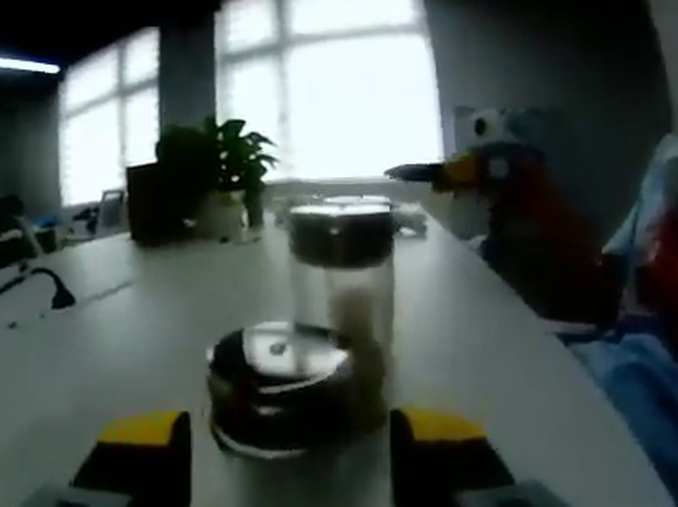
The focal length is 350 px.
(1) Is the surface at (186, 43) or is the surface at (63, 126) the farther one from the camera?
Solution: the surface at (63, 126)
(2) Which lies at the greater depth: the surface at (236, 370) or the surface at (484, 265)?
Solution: the surface at (484, 265)
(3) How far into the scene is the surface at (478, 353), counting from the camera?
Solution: 26.3 cm
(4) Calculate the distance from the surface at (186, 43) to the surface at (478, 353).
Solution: 328.9 cm
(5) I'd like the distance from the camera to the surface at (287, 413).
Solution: 8.4 cm
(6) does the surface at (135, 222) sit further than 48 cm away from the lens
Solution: yes
